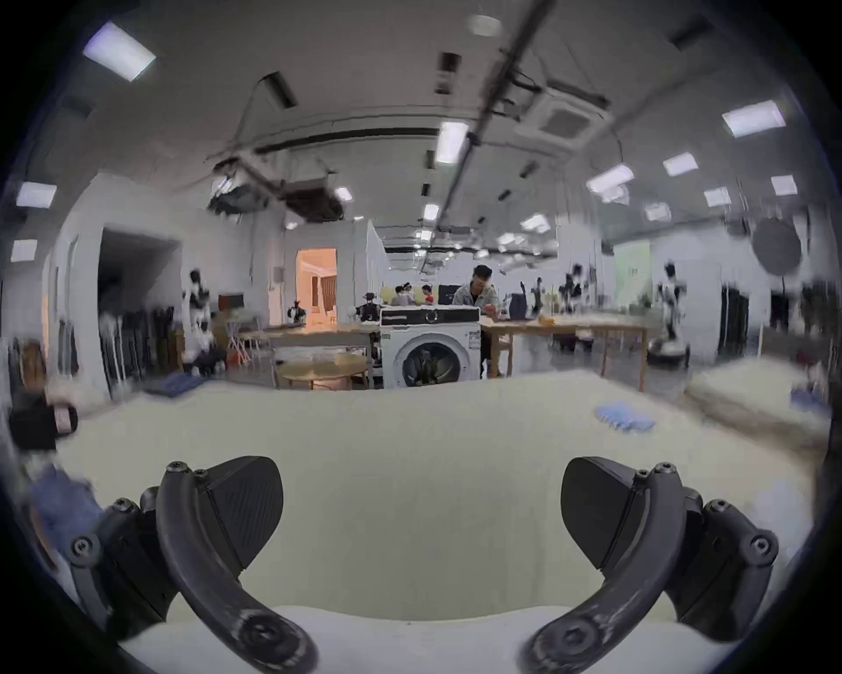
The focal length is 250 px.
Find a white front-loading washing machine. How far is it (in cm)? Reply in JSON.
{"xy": [428, 345], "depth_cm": 144.6}
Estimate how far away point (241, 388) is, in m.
0.879
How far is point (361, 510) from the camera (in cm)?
33.7
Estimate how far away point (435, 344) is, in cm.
144.1
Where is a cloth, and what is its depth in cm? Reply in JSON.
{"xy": [618, 415], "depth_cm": 52.6}
